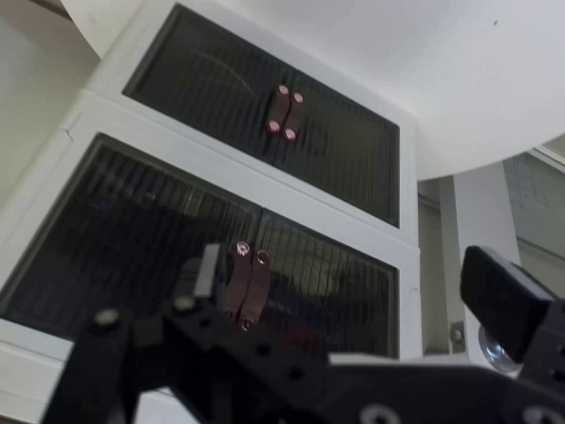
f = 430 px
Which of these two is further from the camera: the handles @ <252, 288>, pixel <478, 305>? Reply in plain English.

the handles @ <252, 288>

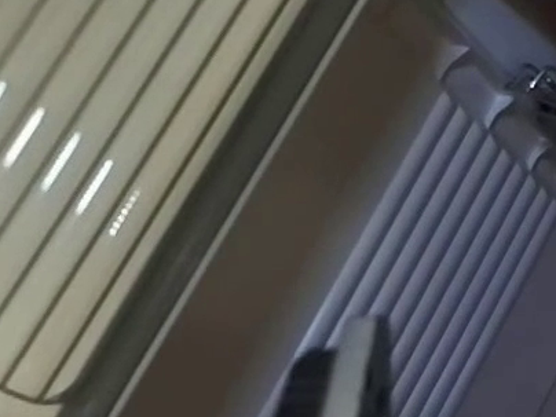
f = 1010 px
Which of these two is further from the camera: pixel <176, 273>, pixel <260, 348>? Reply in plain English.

pixel <260, 348>

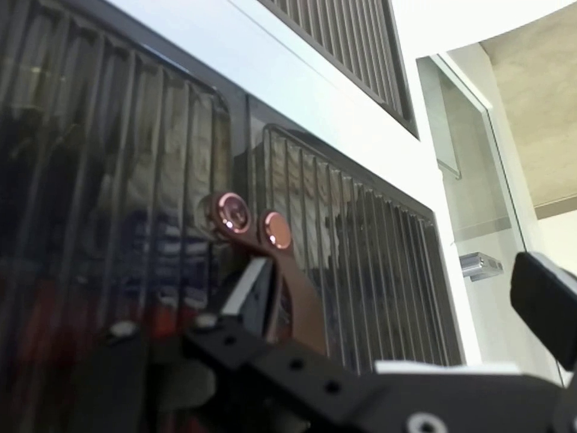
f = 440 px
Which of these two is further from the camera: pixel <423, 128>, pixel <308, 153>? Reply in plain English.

pixel <423, 128>

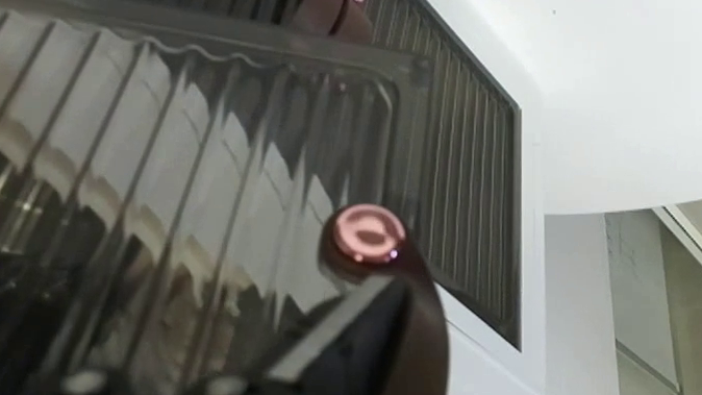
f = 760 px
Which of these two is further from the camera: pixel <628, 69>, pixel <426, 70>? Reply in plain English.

pixel <628, 69>

